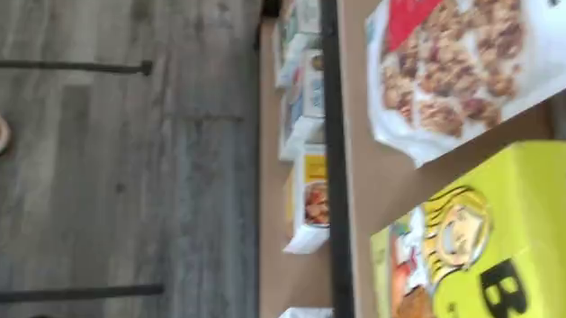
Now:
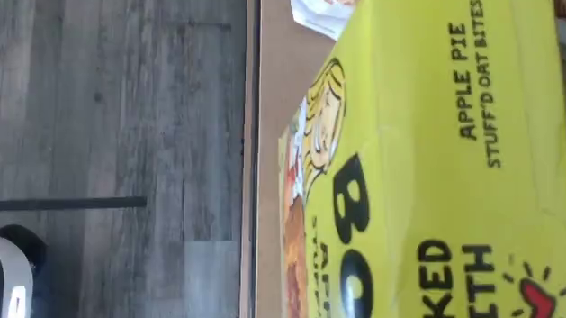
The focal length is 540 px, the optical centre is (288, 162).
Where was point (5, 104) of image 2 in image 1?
[30, 195]
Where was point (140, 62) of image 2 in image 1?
[160, 154]
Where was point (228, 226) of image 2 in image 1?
[243, 312]
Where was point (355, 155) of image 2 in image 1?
[510, 258]
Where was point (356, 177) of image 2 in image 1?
[512, 275]
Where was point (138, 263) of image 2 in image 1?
out of view
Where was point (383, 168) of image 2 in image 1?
[541, 270]
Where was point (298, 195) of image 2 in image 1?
[418, 285]
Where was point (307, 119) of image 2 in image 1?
[427, 225]
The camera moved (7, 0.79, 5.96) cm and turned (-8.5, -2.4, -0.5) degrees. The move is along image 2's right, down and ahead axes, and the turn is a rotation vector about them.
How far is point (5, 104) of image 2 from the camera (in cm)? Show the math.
In image 1: (30, 195)
Lens distortion: small
With the camera's turn undone = (30, 195) rotated by (8.5, 2.4, 0.5) degrees = (57, 113)
Parallax in x = 57 − 5 = 52 px
Pixels from centre = 57 − 288 = -231 px
Depth = (focal length × move right − pixels from centre × move ahead) / parallax = (540 × 7 − (-231) × 5.96) / 52 = (3780 − (-1376.76)) / 52 = 5156.76 / 52 = 99.2 cm
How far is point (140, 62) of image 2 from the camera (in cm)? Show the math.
In image 1: (160, 154)
Lens distortion: small
With the camera's turn undone = (160, 154) rotated by (8.5, 2.4, 0.5) degrees = (183, 72)
Parallax in x = 183 − 140 = 43 px
Pixels from centre = 183 − 288 = -105 px
Depth = (focal length × move right − pixels from centre × move ahead) / parallax = (540 × 7 − (-105) × 5.96) / 43 = (3780 − (-625.8)) / 43 = 4405.8 / 43 = 102.5 cm
